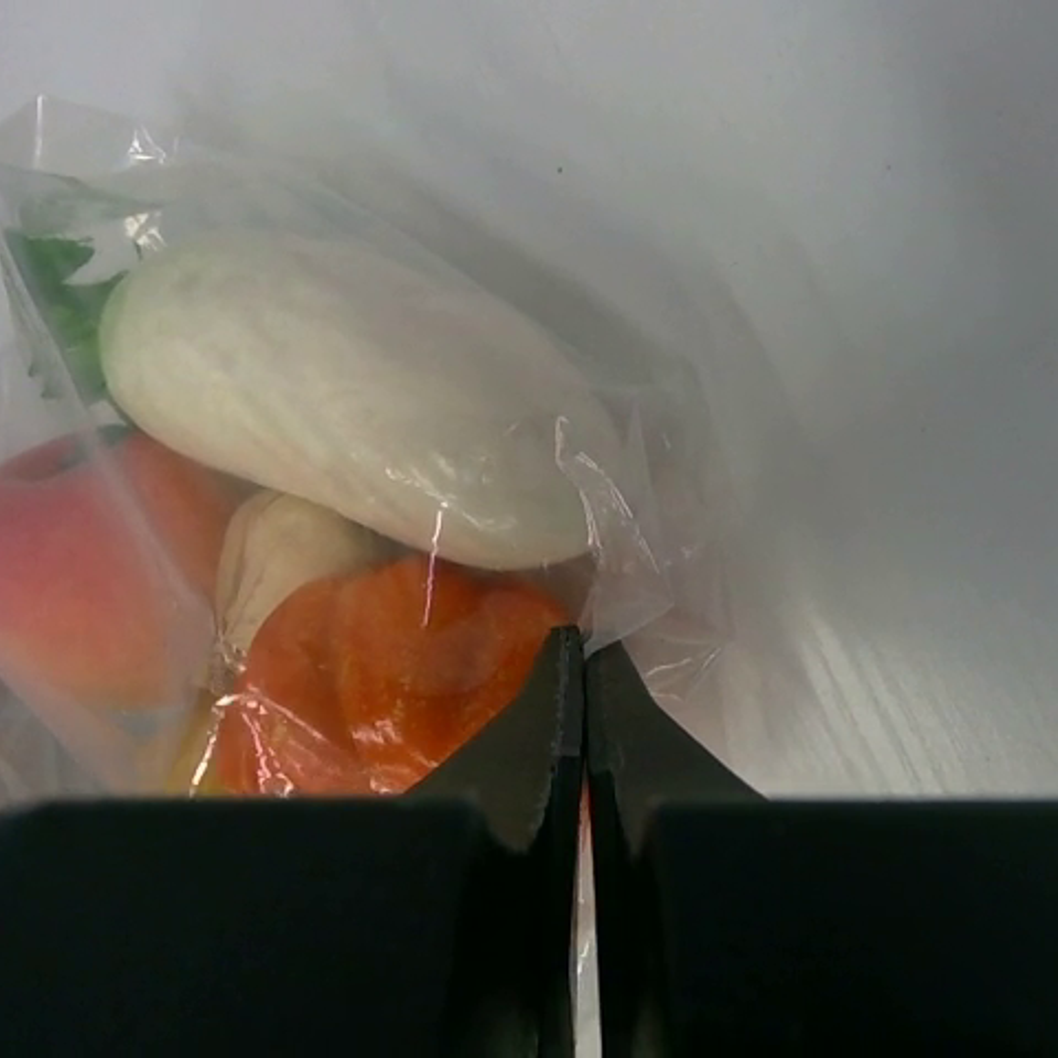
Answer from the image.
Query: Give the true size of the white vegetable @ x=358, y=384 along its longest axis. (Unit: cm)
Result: 10 cm.
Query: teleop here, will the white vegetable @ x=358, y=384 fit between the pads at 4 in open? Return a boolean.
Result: True
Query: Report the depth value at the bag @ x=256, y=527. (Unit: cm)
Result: 17 cm.
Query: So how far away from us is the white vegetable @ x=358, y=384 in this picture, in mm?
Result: 153 mm.
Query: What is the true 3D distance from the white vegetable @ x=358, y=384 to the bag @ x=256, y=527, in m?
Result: 0.04 m.
